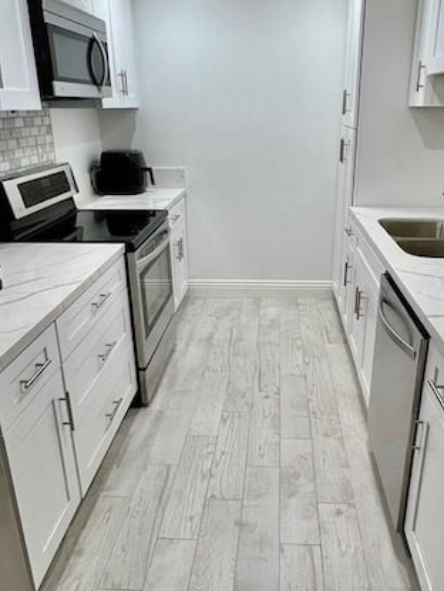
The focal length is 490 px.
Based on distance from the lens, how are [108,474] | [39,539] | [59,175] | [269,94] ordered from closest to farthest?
[39,539], [108,474], [59,175], [269,94]

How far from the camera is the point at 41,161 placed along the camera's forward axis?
9.10 feet

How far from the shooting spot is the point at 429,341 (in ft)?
4.63

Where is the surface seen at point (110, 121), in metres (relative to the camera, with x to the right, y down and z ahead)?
(-0.84, -1.33, 3.71)

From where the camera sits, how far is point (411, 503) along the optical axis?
158cm

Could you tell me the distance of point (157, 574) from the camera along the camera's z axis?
5.67ft

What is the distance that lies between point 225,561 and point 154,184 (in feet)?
9.12

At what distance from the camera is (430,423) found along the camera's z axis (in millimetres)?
1398

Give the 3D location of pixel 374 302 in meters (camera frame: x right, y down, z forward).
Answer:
(0.70, 0.03, 2.16)

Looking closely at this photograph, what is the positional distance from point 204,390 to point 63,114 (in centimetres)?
191

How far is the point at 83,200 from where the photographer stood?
10.8ft

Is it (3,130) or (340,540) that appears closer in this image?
(340,540)

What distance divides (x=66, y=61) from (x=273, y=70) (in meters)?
1.77

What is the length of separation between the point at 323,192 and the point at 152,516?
2.66 m

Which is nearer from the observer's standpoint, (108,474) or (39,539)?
(39,539)

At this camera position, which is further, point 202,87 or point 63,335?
point 202,87

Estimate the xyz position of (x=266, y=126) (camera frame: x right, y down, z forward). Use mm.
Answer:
(350, -1289, 3618)

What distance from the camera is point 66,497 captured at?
1.78 m

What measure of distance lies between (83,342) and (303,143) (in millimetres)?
2485

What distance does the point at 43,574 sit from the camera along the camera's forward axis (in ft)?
5.33

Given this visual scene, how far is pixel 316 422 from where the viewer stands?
2470 mm

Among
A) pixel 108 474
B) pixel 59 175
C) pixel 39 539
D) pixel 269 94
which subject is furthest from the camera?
pixel 269 94

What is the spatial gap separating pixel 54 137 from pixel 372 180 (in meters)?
1.91
